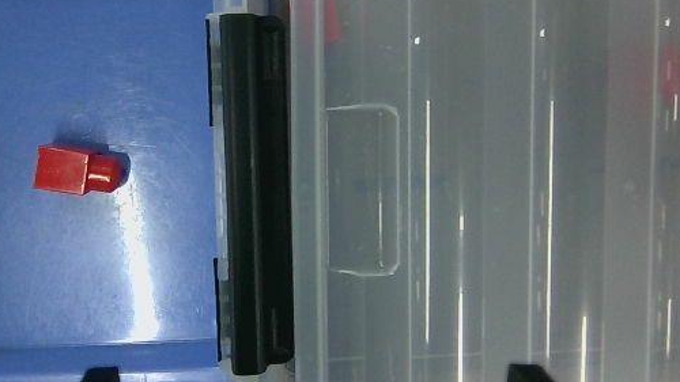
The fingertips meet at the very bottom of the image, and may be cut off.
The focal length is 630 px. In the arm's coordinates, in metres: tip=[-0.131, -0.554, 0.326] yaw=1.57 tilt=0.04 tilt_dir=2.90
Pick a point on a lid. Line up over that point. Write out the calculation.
Lid: at (30, 40)
Where the gripper would land: (290, 238)
Offset right in the picture ≈ -0.187 m
Offset up in the picture ≈ 0.117 m
Picture right, in the arm's axes = (cos(yaw), sin(yaw)) = (cos(1.57), sin(1.57)) = (0.001, 1.000)
Picture up, in the arm's axes = (-sin(yaw), cos(yaw)) = (-1.000, 0.001)
Move = offset right × picture right + offset up × picture up = -0.187 × (0.001, 1.000) + 0.117 × (-1.000, 0.001) = (-0.117, -0.187) m
Target = tip + move = (-0.131, -0.554) + (-0.117, -0.187) = (-0.248, -0.741) m
Length of the move = √((-0.117)² + (-0.187)²) = 0.221 m
Lined up before moving (within 0.02 m)? 0.221 ≥ 0.02, so no
